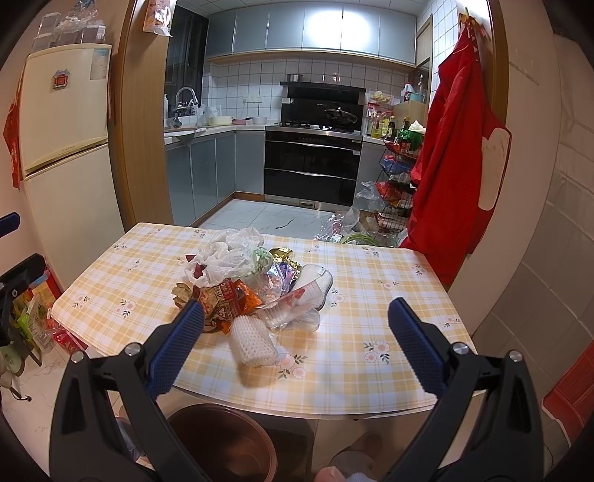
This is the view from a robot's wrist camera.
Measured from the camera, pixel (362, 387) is 0.356 m away.
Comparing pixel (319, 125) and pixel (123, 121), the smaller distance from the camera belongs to pixel (123, 121).
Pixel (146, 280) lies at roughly 0.553 m from the camera.
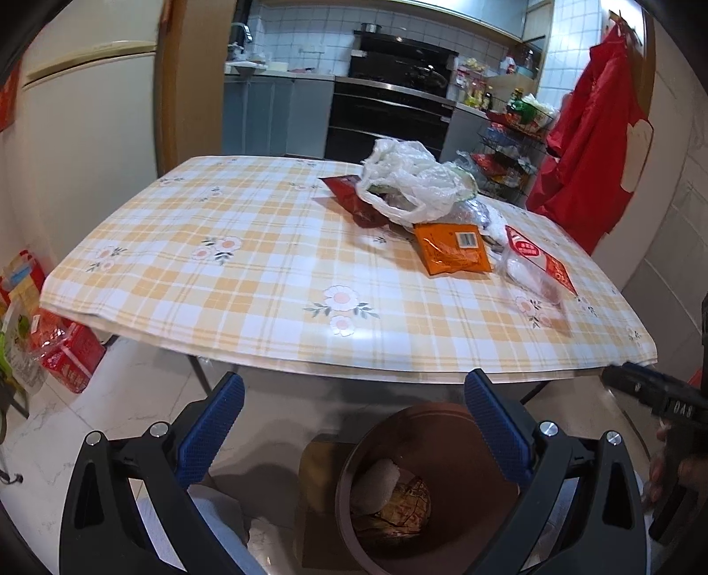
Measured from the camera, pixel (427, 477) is 0.406 m away.
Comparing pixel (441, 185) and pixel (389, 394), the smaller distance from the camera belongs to pixel (441, 185).
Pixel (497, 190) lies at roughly 1.421 m from the camera.
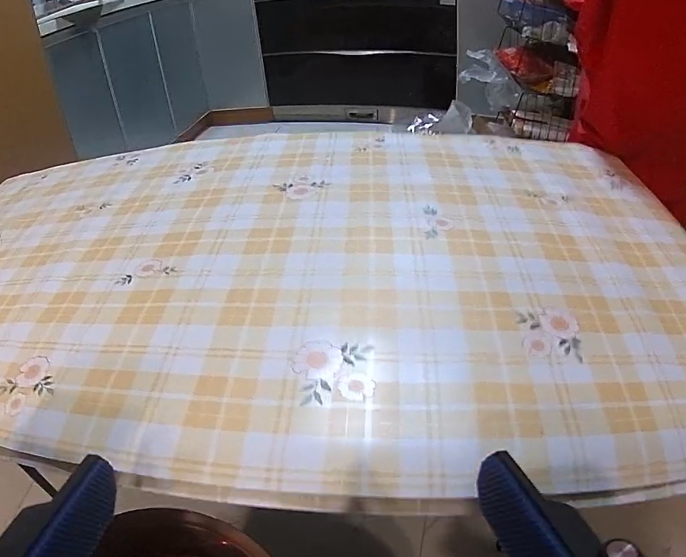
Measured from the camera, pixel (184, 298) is 0.405 m away.
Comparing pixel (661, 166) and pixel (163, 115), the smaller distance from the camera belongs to pixel (661, 166).
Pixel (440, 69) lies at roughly 1.880 m from the camera.
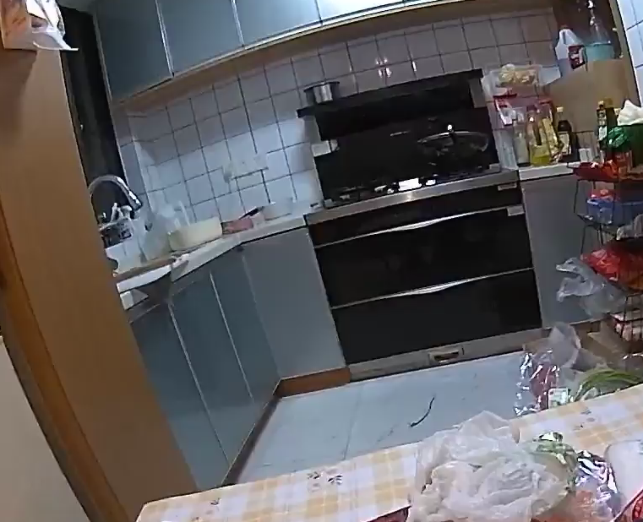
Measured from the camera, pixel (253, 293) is 2.300 m away.
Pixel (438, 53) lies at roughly 2.484 m from the camera.
